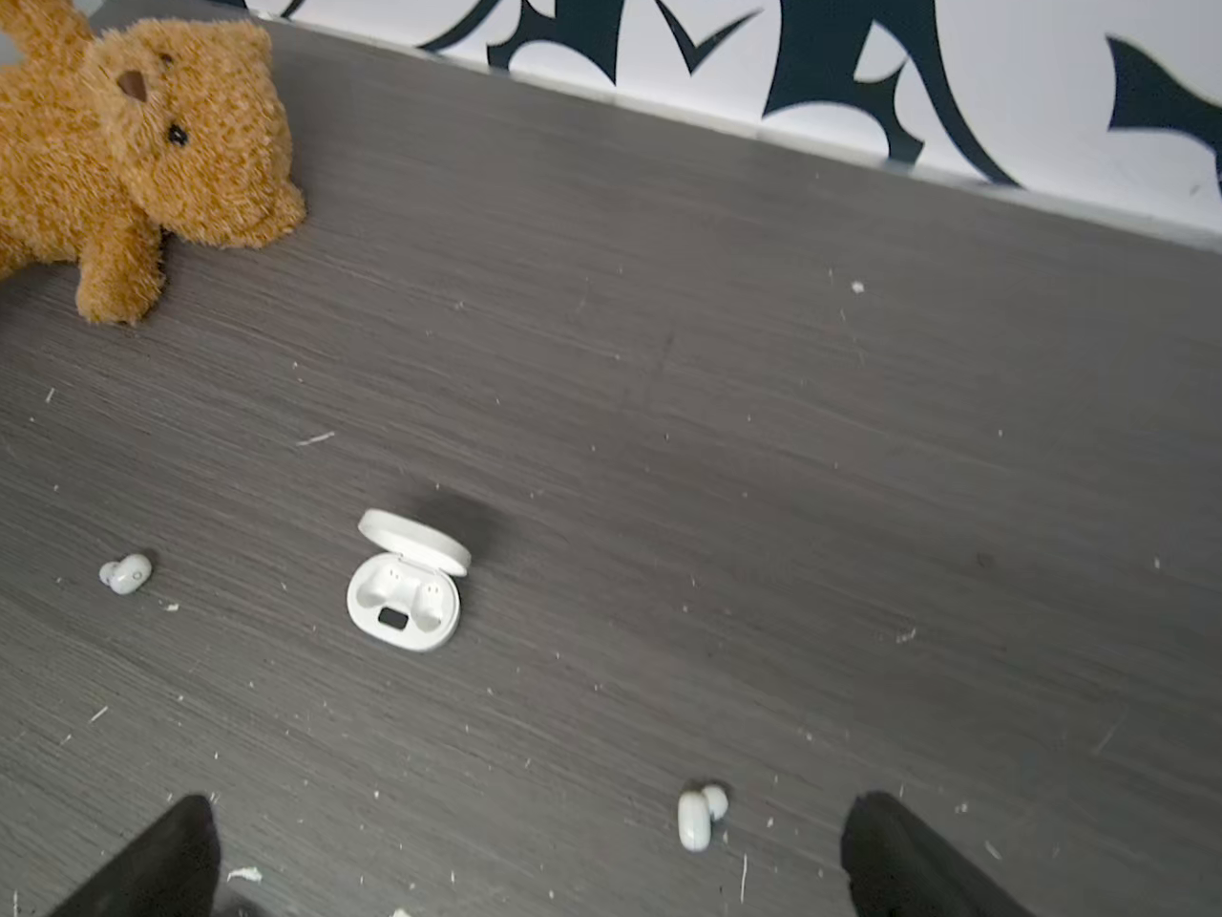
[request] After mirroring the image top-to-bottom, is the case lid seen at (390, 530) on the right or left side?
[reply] left
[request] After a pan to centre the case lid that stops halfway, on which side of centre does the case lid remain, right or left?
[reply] left
